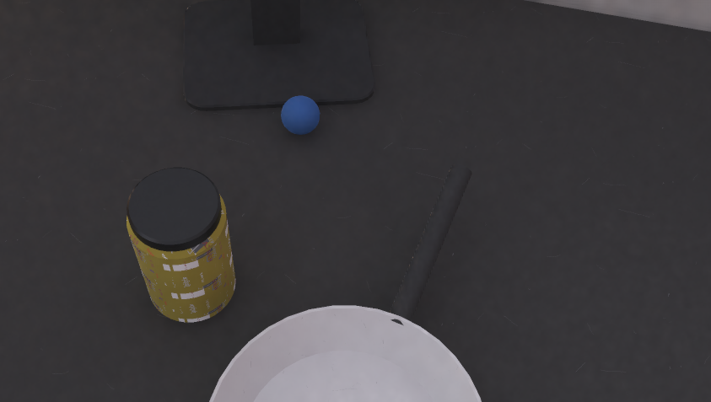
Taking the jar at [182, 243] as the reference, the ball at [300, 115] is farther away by 218 mm.
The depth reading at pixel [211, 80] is 928 mm.
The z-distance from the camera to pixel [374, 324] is 747 mm.
